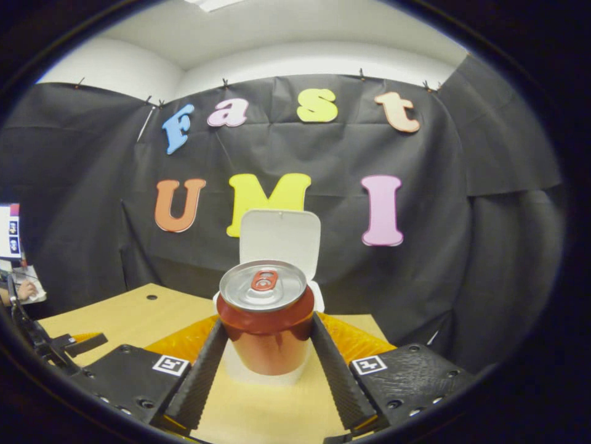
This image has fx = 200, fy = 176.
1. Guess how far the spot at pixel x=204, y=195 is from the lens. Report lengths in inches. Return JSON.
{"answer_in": 33.2}
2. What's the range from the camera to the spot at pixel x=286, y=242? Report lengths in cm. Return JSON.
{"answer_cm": 46.7}
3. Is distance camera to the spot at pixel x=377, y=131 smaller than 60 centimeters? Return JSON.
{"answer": false}
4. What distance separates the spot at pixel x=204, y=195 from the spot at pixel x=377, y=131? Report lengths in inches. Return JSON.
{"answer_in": 33.6}
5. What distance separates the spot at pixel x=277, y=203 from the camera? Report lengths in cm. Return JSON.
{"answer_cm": 79.6}
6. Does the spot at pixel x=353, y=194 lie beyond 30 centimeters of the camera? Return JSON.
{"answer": true}
